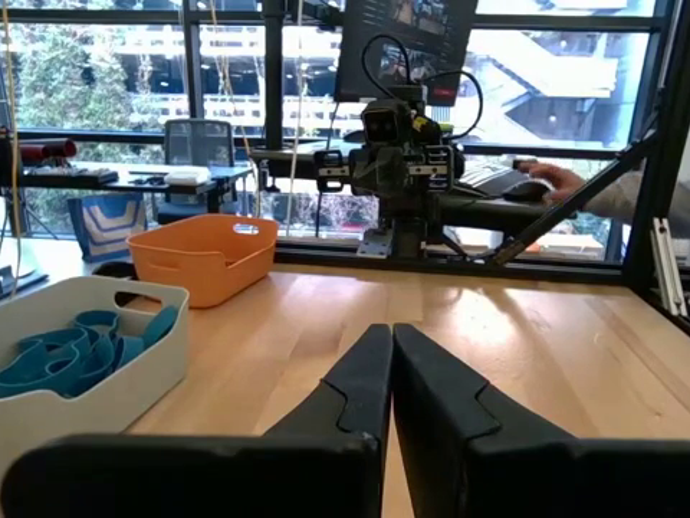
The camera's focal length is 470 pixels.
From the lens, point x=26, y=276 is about 117.9in away.
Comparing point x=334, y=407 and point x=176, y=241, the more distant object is point x=176, y=241.
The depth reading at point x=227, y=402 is 16.0in.
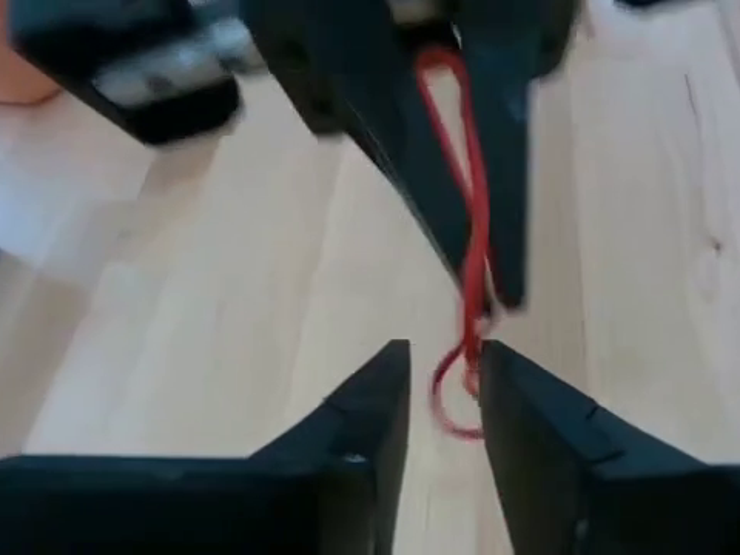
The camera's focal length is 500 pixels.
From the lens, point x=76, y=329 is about 11.6in away.
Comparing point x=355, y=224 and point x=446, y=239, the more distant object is point x=355, y=224.
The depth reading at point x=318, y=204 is 11.8in.
